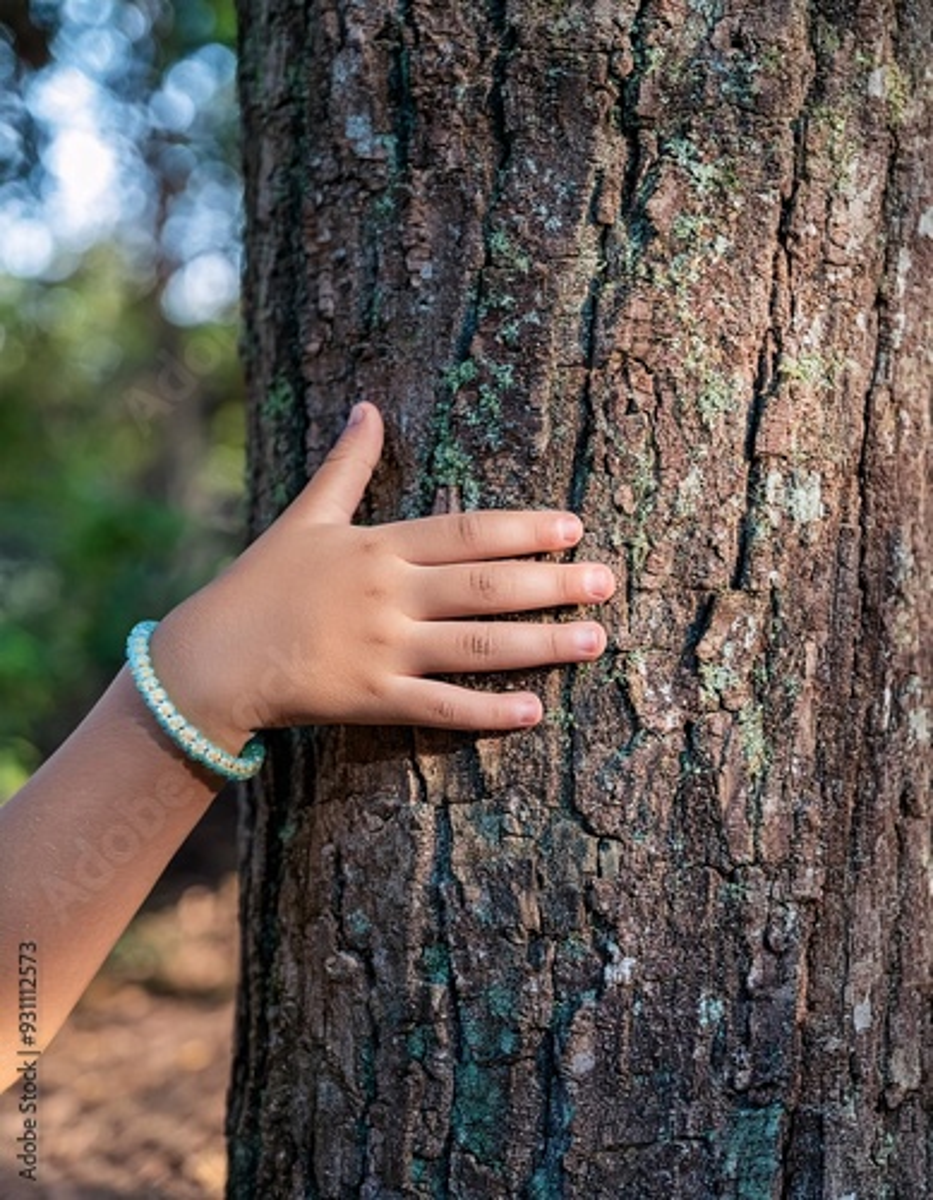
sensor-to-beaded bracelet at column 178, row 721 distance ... 51.0 cm.
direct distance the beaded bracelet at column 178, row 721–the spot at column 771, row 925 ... 17.7 cm.
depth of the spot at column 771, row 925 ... 49.4 cm.
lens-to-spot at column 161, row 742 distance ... 51.8 cm.
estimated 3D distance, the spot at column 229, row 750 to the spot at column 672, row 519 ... 14.5 cm.
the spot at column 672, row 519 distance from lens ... 49.3 cm.
